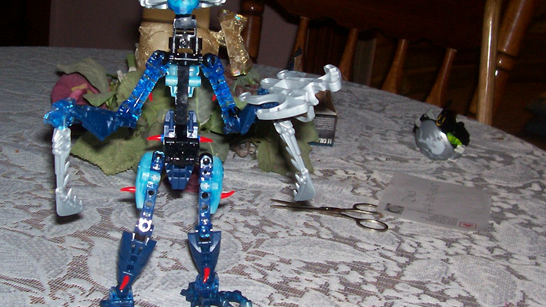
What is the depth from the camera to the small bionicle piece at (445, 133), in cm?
112.3
